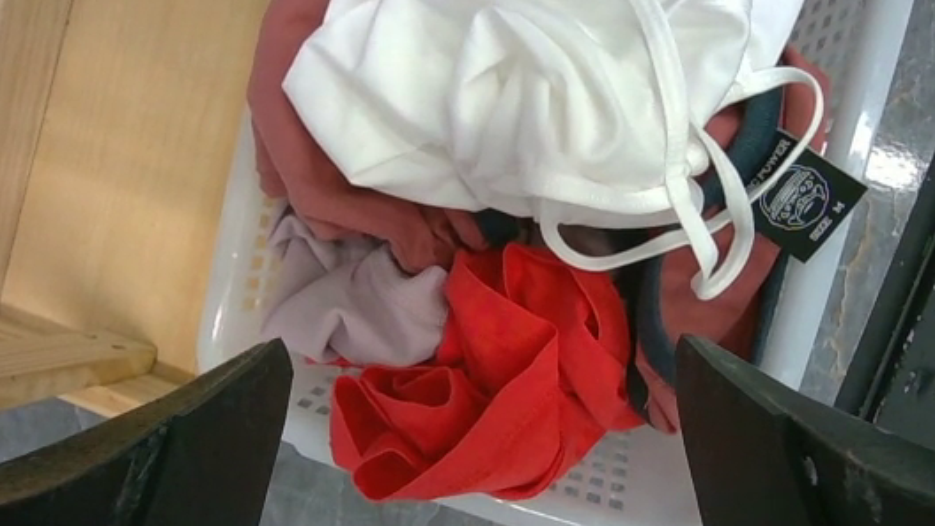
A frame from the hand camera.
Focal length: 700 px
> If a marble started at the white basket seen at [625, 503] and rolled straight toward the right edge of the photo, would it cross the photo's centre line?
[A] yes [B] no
B
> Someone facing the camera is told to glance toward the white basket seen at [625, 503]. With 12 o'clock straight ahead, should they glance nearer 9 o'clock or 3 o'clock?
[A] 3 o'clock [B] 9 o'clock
B
